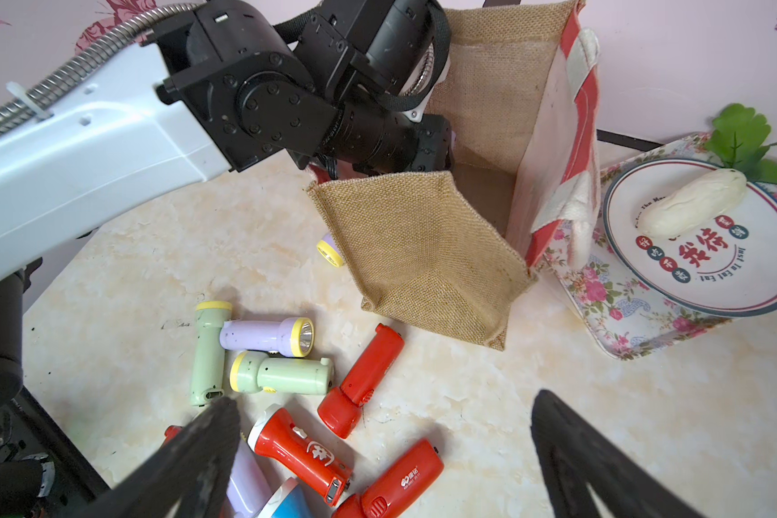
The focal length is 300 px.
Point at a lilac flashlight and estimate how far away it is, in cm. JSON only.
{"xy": [286, 337], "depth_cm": 37.5}
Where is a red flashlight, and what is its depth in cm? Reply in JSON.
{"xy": [340, 412], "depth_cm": 33.3}
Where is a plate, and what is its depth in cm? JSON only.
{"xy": [731, 268], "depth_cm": 35.7}
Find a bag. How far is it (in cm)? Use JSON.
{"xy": [417, 227], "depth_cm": 24.1}
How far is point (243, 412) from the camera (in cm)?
38.9
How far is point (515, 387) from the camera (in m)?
0.353
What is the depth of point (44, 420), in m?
0.422
